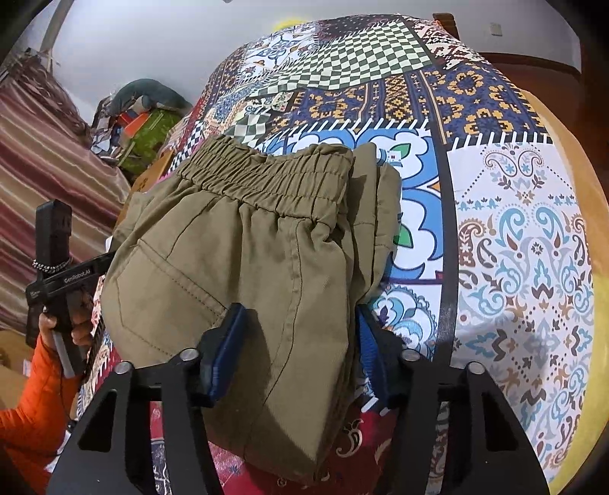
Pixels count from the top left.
Locate the folded khaki pants with one point. If something is missing from the image, reply 'skip'.
[244, 267]
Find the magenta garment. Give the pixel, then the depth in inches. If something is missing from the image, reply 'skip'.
skip
